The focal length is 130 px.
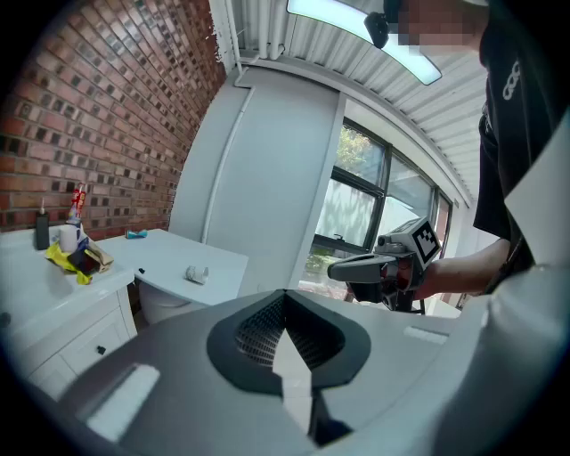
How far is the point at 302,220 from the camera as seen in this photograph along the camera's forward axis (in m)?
1.246

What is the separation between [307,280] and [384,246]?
5.407ft

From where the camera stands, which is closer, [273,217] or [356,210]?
[273,217]

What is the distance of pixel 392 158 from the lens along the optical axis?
5.725 ft

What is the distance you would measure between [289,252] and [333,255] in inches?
30.16

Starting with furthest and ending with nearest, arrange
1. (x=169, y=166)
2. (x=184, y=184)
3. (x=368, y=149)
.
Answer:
(x=368, y=149), (x=184, y=184), (x=169, y=166)

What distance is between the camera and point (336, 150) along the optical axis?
3.968ft

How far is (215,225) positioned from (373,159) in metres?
2.256

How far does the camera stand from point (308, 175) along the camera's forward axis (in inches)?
47.94

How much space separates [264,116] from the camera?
1113mm

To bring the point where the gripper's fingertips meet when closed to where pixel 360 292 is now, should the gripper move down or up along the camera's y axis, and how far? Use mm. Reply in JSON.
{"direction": "down", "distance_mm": 70}

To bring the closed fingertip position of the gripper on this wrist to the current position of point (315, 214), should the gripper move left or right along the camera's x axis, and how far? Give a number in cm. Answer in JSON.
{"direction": "right", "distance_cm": 28.1}

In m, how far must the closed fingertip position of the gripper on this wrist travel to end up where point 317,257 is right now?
1.664

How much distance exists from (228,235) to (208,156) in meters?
0.775

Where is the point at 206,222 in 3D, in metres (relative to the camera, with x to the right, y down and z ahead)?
(-0.707, -0.036, 1.110)

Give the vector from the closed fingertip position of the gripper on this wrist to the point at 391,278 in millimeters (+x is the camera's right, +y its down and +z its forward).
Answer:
(162, 30, 64)

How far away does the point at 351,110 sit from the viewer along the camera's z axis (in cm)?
133.7

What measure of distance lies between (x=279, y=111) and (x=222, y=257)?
1.452m

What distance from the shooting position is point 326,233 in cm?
165.4

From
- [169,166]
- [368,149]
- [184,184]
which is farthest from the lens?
[368,149]

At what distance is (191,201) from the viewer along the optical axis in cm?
109.9

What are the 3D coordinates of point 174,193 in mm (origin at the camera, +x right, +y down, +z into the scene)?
(-1049, -309, 1048)

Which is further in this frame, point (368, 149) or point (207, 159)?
point (368, 149)

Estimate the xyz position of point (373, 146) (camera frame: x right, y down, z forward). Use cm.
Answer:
(135.2, -121.6, 165.2)

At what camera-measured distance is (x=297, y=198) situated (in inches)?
48.16

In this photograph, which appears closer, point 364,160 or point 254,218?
point 254,218

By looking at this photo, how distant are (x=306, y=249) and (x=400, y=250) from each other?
108.4cm
